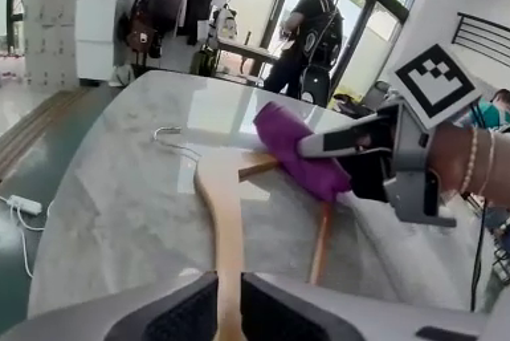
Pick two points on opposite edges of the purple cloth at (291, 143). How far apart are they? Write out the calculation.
Physical span ≈ 14.7 cm
Opposite edges: (262, 108), (336, 195)
Span in pixels = √((336 − 262)² + (195 − 108)²) = 114 px
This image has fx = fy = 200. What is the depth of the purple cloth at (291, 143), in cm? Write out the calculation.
Depth = focal length × physical span ÷ span in pixels = 200 × 14.7 ÷ 114 = 25.8 cm
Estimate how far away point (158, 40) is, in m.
1.941
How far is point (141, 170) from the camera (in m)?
0.190
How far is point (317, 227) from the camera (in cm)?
20.0
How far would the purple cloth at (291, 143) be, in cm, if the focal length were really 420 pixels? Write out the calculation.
Depth = focal length × physical span ÷ span in pixels = 420 × 14.7 ÷ 114 = 54.2 cm
